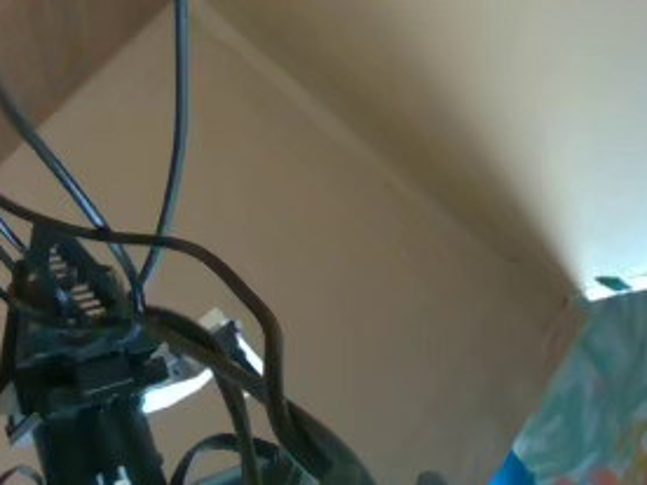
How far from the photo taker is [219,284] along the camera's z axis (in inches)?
40.56

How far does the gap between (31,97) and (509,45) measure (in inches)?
22.05

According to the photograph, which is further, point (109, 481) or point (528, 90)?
point (528, 90)

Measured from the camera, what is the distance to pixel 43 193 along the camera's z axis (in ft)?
3.309

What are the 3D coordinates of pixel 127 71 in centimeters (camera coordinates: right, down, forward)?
(-26.1, -23.1, 105.0)

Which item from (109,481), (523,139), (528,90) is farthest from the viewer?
(523,139)

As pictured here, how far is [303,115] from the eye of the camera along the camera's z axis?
3.568ft

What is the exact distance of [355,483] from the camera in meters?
0.085

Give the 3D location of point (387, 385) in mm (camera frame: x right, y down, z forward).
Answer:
(92, 199, 1057)

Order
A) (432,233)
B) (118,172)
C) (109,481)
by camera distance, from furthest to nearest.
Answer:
(432,233) > (118,172) > (109,481)

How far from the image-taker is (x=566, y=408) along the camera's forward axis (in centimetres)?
267.7

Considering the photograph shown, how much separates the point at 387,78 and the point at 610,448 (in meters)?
2.198

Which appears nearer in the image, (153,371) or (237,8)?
(153,371)

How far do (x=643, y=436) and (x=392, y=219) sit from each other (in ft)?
6.847

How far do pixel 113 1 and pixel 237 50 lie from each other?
0.205 meters

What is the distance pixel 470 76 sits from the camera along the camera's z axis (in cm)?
83.6

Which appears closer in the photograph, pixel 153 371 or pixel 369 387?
pixel 153 371

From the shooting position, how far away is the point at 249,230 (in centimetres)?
105.0

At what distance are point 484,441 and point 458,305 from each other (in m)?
0.197

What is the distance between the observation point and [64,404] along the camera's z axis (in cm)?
38.9

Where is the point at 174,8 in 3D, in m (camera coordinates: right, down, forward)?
(-0.199, -0.317, 1.046)

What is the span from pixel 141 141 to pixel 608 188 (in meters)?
0.604

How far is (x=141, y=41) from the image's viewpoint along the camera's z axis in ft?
3.476
